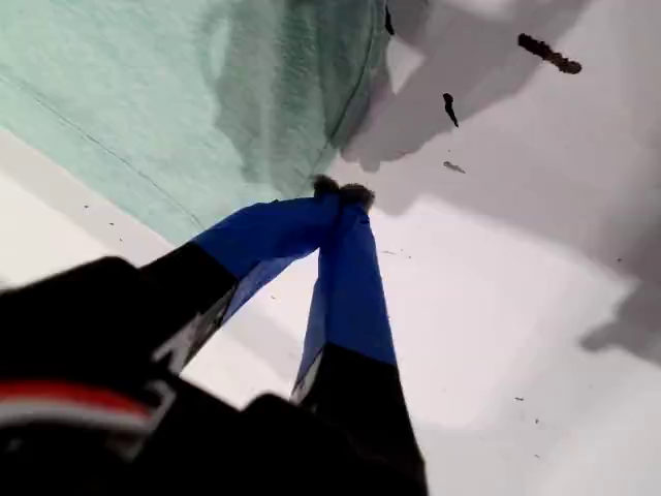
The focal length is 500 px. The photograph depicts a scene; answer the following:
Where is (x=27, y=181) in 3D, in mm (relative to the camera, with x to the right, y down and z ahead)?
(-142, -32, 243)

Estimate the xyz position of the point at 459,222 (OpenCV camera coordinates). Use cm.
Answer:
(3.8, -0.7, 14.6)

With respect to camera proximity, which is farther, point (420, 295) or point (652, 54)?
point (420, 295)

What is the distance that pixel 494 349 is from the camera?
173mm

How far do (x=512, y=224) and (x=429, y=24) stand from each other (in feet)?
0.186

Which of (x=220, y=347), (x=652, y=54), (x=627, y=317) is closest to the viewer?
(x=652, y=54)

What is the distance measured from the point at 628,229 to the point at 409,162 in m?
0.057

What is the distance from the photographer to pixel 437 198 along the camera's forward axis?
0.473 ft

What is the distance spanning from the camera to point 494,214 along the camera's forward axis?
0.138 metres

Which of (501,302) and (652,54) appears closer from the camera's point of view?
(652,54)

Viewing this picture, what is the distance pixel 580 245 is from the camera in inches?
5.26

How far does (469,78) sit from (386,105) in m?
0.023

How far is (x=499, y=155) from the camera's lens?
0.128m

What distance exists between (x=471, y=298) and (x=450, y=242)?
23mm

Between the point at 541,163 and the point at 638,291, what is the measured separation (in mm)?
45

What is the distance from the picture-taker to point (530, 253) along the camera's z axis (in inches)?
5.57

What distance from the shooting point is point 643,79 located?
104 millimetres

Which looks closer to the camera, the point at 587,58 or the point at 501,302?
the point at 587,58

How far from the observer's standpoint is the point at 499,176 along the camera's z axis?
131 millimetres

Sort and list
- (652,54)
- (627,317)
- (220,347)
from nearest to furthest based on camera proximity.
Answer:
1. (652,54)
2. (627,317)
3. (220,347)

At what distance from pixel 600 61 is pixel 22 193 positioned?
25.4 centimetres

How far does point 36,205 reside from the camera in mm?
253

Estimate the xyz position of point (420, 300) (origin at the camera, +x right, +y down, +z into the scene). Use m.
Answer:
(0.032, 0.018, 0.173)
